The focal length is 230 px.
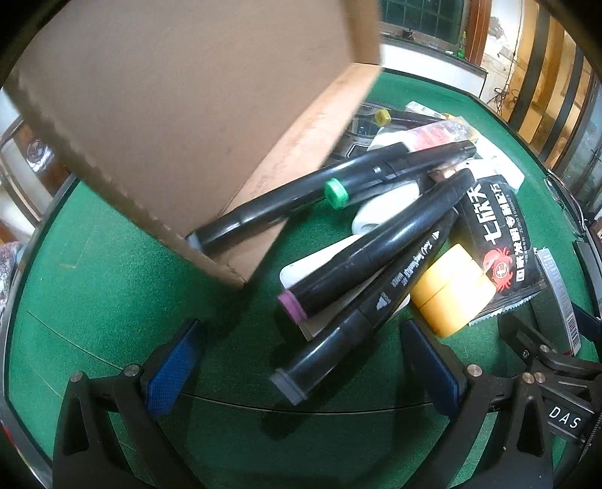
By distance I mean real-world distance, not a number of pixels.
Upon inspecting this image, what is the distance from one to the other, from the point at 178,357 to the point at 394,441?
10.6cm

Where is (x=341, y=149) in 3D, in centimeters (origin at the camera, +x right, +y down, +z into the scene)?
(3.5, -9.5, 19.0)

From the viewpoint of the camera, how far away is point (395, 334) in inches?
4.20

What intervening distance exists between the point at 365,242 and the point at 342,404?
0.073 metres

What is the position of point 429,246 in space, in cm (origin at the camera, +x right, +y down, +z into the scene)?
(5.8, -0.4, 9.3)

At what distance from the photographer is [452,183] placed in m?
0.102

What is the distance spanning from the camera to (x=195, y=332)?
0.097 metres

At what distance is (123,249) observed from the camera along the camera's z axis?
135 mm

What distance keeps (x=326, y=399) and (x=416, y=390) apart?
4.6 cm

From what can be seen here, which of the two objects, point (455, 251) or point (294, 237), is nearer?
point (455, 251)

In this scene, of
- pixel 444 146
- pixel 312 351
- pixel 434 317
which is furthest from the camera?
pixel 444 146

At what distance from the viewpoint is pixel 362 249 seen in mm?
83

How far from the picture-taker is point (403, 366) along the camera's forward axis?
0.098 meters

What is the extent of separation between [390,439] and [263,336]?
8.2 cm

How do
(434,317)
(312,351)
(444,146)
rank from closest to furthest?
(312,351) < (434,317) < (444,146)

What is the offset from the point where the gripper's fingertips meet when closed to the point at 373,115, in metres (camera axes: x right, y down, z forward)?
(0.090, -0.211, 0.111)

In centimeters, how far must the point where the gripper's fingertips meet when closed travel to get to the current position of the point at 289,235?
4.8

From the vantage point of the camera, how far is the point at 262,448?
0.253 feet

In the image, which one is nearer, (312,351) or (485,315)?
(312,351)

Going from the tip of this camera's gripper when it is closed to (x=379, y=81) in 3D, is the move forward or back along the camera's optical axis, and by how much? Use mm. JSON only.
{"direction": "forward", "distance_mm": 221}

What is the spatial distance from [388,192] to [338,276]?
5.9 centimetres

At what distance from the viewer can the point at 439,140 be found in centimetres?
13.3

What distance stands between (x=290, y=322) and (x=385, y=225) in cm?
6.4

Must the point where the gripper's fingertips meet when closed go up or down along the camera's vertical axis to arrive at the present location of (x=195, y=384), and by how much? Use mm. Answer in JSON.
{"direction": "down", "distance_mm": 29}

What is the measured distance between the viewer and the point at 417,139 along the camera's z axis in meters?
0.132

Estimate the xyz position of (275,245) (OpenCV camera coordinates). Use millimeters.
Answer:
(-15, -6, 136)
